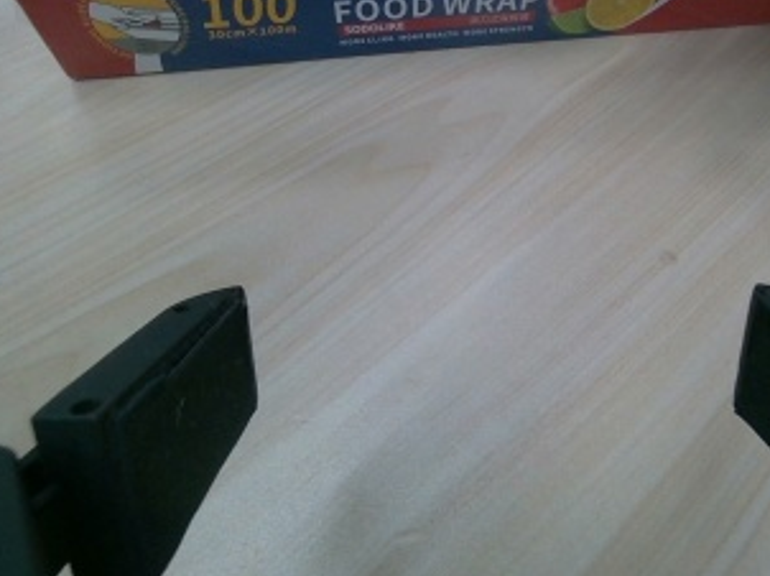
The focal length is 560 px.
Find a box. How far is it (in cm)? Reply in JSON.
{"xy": [128, 21], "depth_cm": 20.8}
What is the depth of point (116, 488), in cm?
6.1
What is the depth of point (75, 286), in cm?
18.0
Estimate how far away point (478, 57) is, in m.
0.240
